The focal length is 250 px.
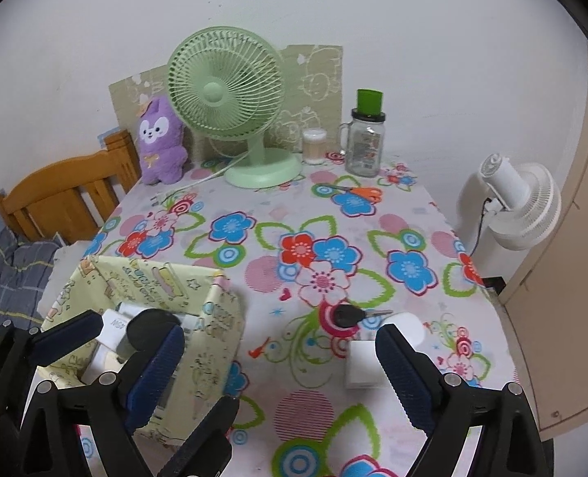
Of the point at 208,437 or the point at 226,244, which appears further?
the point at 226,244

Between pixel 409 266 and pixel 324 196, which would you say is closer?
pixel 409 266

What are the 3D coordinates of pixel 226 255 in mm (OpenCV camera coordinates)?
(-99, 24, 361)

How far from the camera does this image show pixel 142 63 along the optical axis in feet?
1.40

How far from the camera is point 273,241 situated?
1.245ft

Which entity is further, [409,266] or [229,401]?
[409,266]

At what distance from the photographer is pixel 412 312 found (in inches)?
10.98

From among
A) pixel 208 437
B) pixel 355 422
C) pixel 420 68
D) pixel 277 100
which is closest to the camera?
pixel 208 437

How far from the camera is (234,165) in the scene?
53.7cm

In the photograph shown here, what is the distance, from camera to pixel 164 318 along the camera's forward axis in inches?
9.40

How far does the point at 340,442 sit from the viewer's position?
0.17 meters

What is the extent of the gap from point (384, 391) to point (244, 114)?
42.4 cm

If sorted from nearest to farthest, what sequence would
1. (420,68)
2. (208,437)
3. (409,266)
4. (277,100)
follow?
(208,437) → (409,266) → (277,100) → (420,68)

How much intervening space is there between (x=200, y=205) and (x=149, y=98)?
353 mm

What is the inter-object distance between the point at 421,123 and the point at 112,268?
28.91 inches

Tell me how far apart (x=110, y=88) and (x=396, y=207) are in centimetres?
75.8

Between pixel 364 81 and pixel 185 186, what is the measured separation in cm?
49.0

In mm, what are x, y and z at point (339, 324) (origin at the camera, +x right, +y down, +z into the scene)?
(52, 96, 271)

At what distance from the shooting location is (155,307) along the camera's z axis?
261 mm

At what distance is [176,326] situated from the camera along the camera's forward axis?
0.324ft

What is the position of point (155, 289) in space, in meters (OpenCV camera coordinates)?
(-0.149, 0.053, 0.239)

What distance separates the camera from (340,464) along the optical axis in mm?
158

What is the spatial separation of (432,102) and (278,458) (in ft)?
2.52
